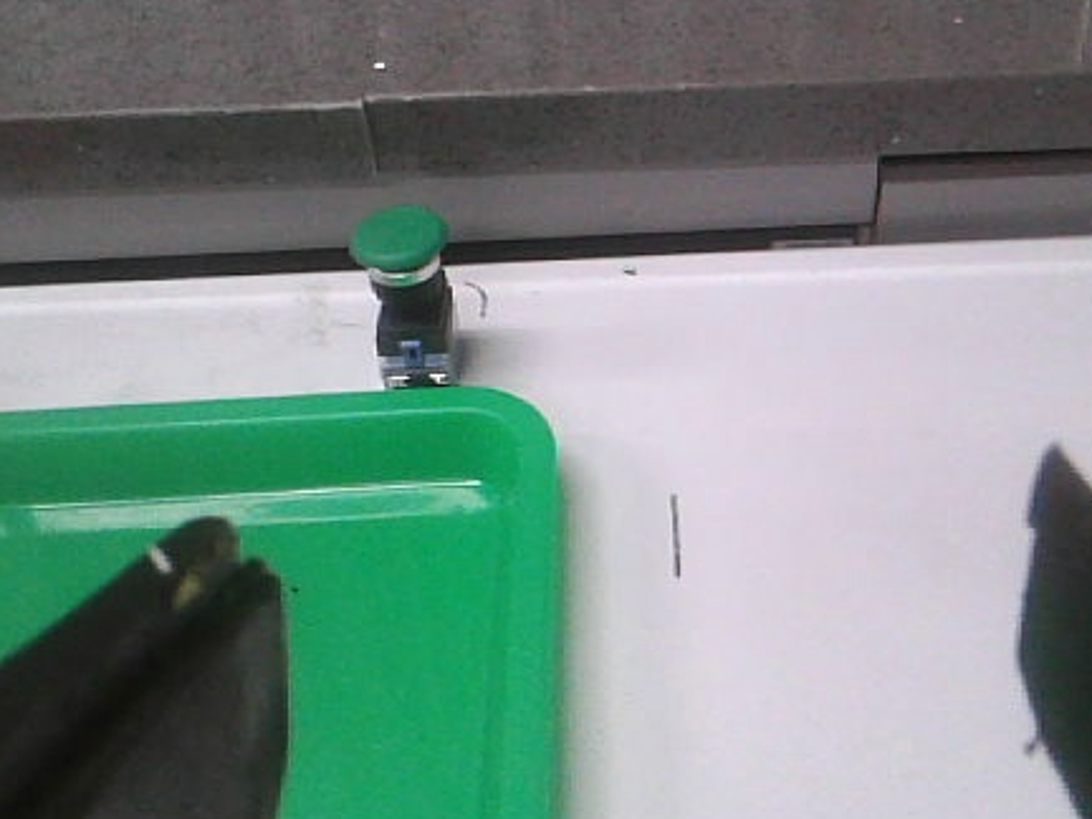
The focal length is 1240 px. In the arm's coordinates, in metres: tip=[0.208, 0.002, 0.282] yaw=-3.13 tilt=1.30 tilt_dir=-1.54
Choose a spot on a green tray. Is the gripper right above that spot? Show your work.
Green tray: at (403, 511)
Where the gripper would land: below the image
Offset right in the image ≈ -0.106 m
Offset up in the image ≈ 0.251 m
Image right, in the arm's axes = (cos(yaw), sin(yaw)) = (cos(-3.13), sin(-3.13)) = (-1.000, -0.012)
Image up, in the arm's axes = (-sin(yaw), cos(yaw)) = (0.012, -1.000)
Move = offset right * image right + offset up * image up = -0.106 * (-1.000, -0.012) + 0.251 * (0.012, -1.000) = (0.109, -0.250) m
New position = tip + move = (0.208, 0.002) + (0.109, -0.250) = (0.317, -0.248) m
Distance to move = sqrt(0.109^2 + (-0.250)^2) = 0.273 m
Lined up (within 0.02 m)? 0.273 >= 0.02, so no
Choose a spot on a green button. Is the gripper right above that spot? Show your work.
Green button: at (403, 236)
Where the gripper would land: below the image
Offset right in the image ≈ -0.102 m
Offset up in the image ≈ 0.325 m
Image right, in the arm's axes = (cos(yaw), sin(yaw)) = (cos(-3.13), sin(-3.13)) = (-1.000, -0.012)
Image up, in the arm's axes = (-sin(yaw), cos(yaw)) = (0.012, -1.000)
Move = offset right * image right + offset up * image up = -0.102 * (-1.000, -0.012) + 0.325 * (0.012, -1.000) = (0.106, -0.324) m
New position = tip + move = (0.208, 0.002) + (0.106, -0.324) = (0.314, -0.322) m
Distance to move = sqrt(0.106^2 + (-0.324)^2) = 0.341 m
Lined up (within 0.02 m)? 0.341 >= 0.02, so no
